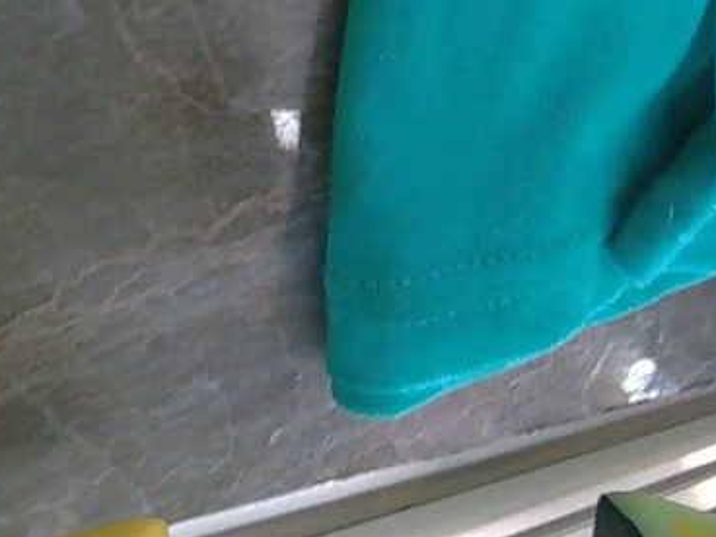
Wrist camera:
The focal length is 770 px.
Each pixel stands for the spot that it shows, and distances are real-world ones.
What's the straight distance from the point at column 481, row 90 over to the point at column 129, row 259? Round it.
5 cm

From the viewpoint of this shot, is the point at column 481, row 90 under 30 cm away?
yes

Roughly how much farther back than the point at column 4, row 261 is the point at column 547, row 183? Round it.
3 cm

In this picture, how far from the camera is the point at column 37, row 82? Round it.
8 cm

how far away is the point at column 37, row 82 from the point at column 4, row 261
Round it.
2 cm

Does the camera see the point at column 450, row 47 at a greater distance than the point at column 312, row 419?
no

